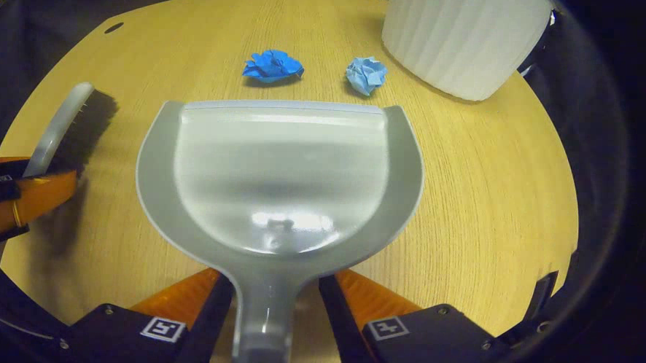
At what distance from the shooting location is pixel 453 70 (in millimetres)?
201

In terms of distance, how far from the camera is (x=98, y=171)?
0.147 m

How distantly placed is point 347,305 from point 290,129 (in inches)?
5.63

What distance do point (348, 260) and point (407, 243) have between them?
66 millimetres

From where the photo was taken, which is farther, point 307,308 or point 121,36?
point 121,36

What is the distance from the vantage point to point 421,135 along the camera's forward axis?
0.690 ft

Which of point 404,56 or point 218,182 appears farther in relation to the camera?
point 404,56

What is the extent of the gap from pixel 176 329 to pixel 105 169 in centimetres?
19.5

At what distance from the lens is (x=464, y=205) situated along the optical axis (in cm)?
18.8

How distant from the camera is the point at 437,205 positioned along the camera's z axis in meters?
0.184

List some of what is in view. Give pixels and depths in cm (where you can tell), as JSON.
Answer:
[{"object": "paper balls", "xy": [367, 75], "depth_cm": 19.7}, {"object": "dustpan", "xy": [279, 173], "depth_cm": 16.5}, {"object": "bin", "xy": [453, 21]}]

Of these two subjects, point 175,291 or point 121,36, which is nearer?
point 175,291

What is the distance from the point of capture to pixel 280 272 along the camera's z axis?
0.122 m

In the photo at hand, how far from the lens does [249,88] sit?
204 mm

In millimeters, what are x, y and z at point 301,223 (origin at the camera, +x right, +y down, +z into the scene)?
(-14, 33, 157)

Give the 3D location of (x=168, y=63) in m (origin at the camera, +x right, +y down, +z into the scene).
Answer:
(-0.185, -0.168, 0.207)

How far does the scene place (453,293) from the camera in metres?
0.155

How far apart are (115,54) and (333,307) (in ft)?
1.537
